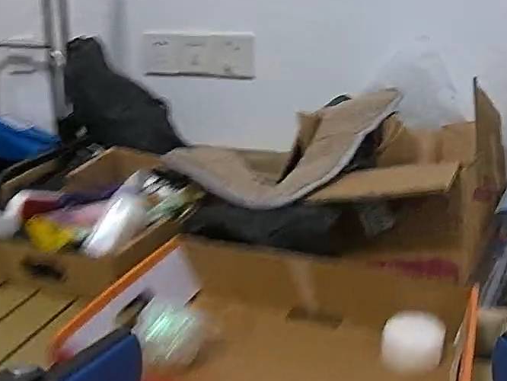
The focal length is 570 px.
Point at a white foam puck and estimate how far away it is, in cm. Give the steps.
Location: (412, 336)
Edge pixels: (381, 342), (443, 342)
Span in pixels = 443 - 381 = 62 px
Physical span ≈ 5.8 cm
Distance from the camera = focal length · physical span / span in pixels = 570 · 5.8 / 62 = 53.3 cm
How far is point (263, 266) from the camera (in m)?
0.59
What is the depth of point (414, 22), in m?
0.99
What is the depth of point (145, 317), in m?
0.49
